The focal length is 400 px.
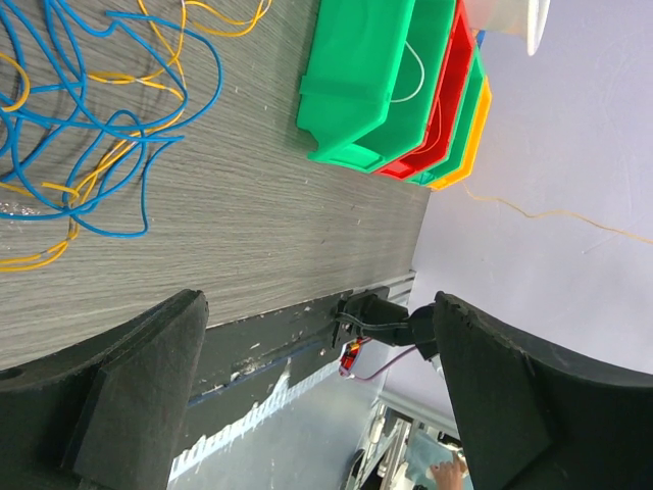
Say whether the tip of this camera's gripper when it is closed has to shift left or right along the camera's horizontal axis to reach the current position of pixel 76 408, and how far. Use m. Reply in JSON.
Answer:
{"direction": "left", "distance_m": 0.041}

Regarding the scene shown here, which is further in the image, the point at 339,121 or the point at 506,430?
the point at 339,121

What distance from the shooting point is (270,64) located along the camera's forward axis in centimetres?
28.5

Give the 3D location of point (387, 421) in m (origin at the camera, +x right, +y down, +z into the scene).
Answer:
(0.154, 0.447, 1.026)

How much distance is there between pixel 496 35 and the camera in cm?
81.7

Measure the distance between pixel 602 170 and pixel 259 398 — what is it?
0.737 meters

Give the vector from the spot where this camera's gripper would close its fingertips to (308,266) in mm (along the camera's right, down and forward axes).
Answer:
(-17, 3, 279)

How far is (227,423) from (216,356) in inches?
3.12

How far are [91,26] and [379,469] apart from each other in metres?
1.460

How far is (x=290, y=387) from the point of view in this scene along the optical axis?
0.465 m

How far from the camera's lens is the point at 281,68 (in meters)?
0.297

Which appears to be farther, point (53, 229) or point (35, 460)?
point (53, 229)

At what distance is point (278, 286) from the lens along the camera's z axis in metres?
0.383

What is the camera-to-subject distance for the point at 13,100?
159mm

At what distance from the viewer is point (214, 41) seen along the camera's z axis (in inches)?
9.30

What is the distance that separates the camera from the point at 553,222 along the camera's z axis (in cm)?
78.0

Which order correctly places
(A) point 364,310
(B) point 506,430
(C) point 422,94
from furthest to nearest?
(A) point 364,310 > (C) point 422,94 > (B) point 506,430

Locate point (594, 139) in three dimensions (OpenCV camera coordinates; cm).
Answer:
(50.4, -20.3, 74.7)

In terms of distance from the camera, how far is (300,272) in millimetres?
416

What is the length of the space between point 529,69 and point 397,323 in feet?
1.953

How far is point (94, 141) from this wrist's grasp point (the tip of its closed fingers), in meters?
0.130

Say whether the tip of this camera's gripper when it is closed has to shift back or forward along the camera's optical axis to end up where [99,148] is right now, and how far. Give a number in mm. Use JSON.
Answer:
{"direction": "forward", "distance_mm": 44}

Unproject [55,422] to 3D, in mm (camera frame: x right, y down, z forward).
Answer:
(-45, 29, 65)

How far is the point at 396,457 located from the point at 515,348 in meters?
1.467

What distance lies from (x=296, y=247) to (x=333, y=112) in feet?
0.451

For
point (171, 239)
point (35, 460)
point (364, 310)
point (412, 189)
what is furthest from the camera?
point (412, 189)
